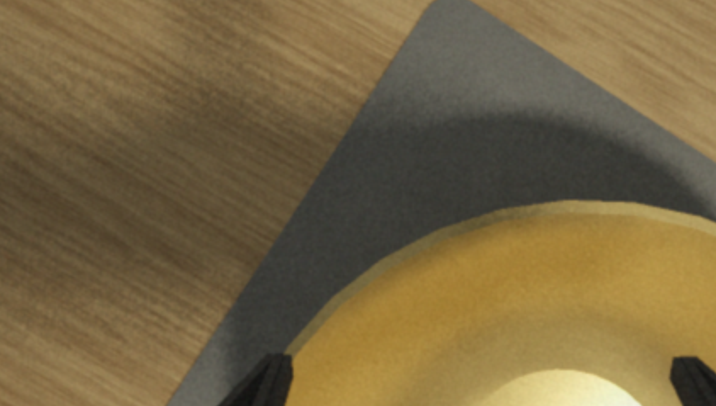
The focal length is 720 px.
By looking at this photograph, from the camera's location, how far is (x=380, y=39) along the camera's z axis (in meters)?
0.278

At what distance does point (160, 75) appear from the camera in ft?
0.970

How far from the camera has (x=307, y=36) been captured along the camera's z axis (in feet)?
0.932

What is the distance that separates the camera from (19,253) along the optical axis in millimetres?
305

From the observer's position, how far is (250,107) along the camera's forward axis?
0.943 ft

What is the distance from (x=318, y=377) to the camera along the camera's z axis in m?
0.215

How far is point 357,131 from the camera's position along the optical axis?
0.903ft

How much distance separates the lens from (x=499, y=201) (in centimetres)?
26.3

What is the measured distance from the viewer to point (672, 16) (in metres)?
0.255
